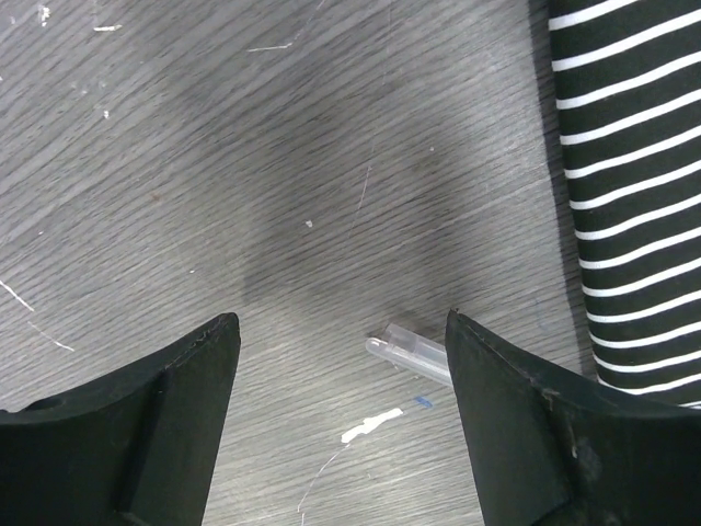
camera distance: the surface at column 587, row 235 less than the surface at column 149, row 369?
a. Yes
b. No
b
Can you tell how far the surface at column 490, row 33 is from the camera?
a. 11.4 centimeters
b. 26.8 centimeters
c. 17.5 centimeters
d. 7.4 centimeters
a
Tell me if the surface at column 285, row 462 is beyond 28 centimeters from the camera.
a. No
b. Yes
a
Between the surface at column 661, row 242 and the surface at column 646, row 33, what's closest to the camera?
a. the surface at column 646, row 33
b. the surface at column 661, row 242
a
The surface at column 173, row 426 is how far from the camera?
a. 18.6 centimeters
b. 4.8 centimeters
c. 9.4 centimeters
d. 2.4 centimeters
c
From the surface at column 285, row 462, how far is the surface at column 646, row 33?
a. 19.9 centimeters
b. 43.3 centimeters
a
